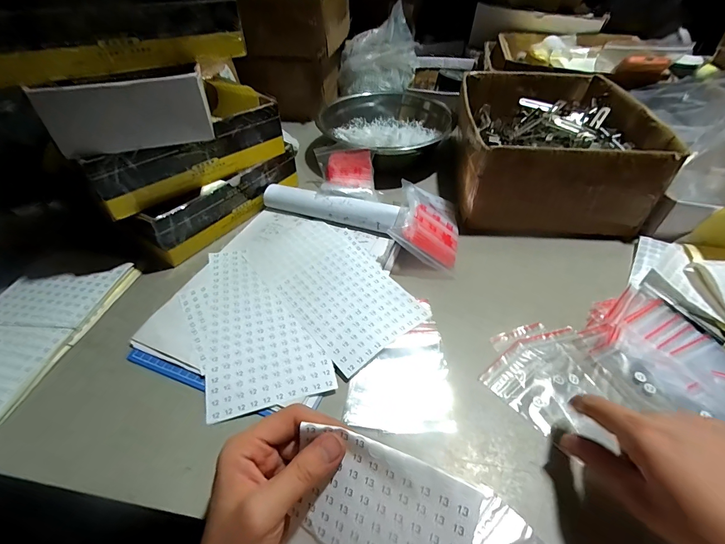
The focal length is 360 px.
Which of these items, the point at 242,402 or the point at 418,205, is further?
the point at 418,205

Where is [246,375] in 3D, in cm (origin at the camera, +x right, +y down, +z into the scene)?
(-11.6, 10.3, 35.6)

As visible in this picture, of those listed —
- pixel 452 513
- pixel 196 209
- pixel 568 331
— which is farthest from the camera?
pixel 196 209

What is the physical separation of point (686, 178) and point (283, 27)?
2.319 ft

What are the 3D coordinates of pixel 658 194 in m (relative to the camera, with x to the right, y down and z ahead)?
(0.384, -0.100, 0.466)

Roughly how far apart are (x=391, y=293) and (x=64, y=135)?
0.372 metres

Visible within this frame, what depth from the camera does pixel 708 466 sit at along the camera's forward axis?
0.653 feet

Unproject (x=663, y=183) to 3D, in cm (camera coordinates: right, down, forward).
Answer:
(38.2, -11.2, 45.5)

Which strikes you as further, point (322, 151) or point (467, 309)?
point (322, 151)

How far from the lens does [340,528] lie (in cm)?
24.3

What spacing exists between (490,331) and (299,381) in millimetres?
214

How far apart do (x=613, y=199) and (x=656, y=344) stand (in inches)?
7.84

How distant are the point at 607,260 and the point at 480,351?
24.8cm

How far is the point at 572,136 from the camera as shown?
1.853 ft

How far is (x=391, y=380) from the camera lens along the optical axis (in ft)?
1.176

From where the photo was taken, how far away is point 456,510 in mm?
217

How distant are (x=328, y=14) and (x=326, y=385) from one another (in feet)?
2.178

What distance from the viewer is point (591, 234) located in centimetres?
50.6

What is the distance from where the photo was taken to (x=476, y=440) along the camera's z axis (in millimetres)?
321

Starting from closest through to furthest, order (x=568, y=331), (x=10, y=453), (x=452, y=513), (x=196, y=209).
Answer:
(x=452, y=513), (x=10, y=453), (x=568, y=331), (x=196, y=209)

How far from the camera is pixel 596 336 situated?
0.385 metres

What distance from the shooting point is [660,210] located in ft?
1.562

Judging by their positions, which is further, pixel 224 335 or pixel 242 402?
pixel 224 335
